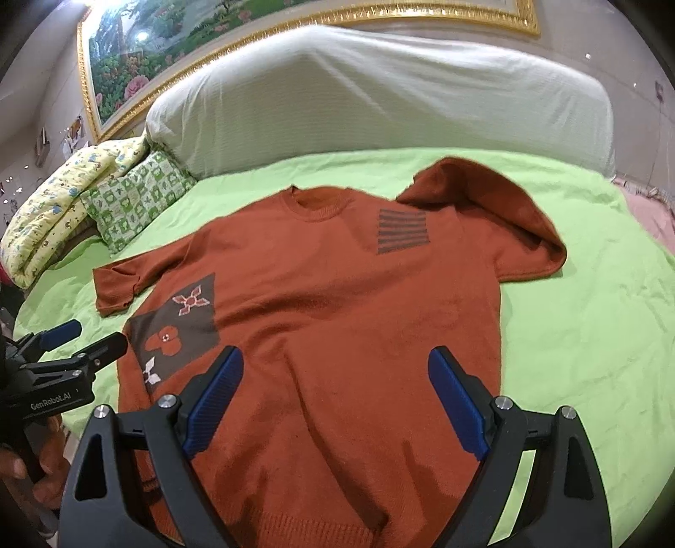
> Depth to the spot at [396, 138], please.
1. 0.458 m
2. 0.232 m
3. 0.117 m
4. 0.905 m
1.
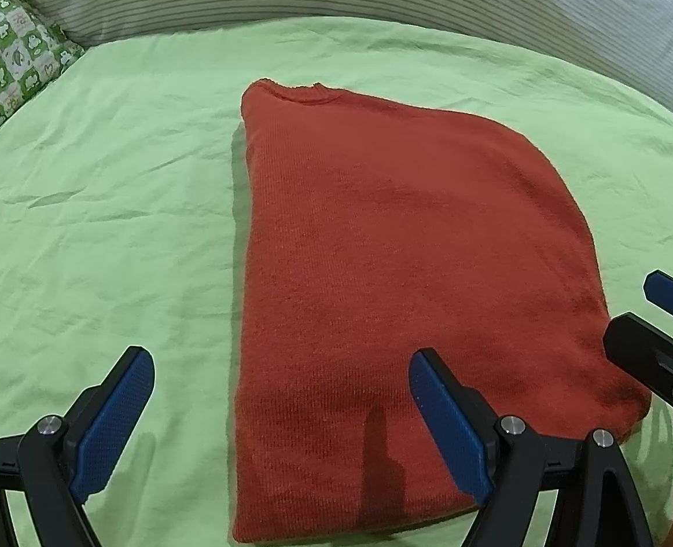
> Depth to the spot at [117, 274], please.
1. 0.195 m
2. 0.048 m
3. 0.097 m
1.
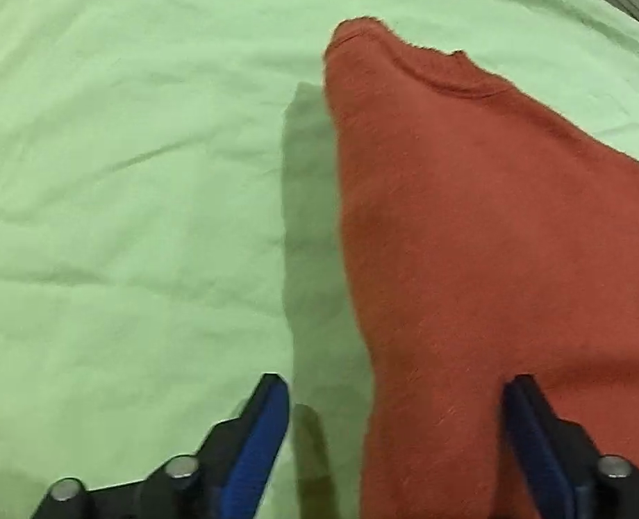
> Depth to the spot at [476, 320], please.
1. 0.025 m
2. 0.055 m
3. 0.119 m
3.
